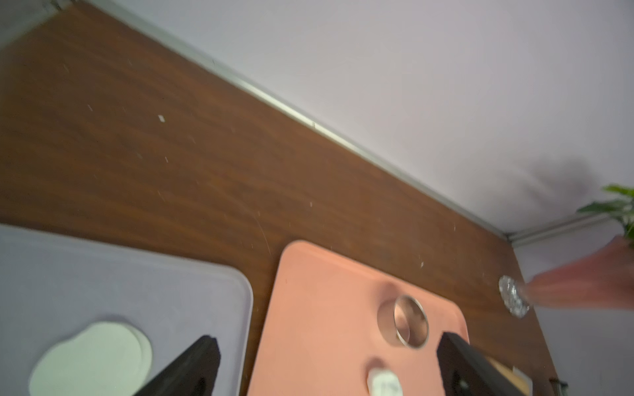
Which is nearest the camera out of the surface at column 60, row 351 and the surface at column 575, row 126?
surface at column 60, row 351
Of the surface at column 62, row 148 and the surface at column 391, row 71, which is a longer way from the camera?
surface at column 391, row 71
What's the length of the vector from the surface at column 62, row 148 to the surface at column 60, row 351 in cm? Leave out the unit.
20.3
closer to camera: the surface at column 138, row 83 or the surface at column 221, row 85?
surface at column 138, row 83
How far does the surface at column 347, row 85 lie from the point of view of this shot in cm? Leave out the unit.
43.2
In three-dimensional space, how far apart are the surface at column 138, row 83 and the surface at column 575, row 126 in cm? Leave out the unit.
77.4
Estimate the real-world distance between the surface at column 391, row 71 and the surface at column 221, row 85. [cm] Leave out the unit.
30.9
